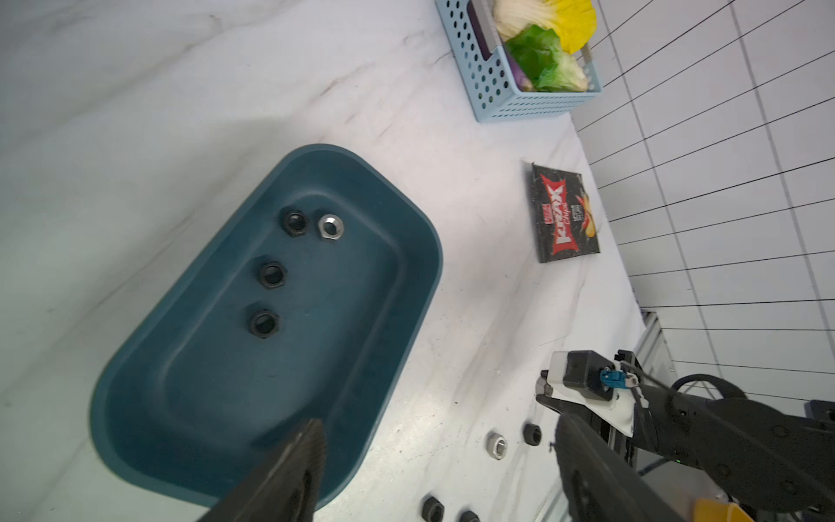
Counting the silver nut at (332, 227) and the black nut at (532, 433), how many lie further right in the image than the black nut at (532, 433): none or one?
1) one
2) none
2
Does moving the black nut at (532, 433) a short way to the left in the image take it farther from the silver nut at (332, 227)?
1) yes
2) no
2
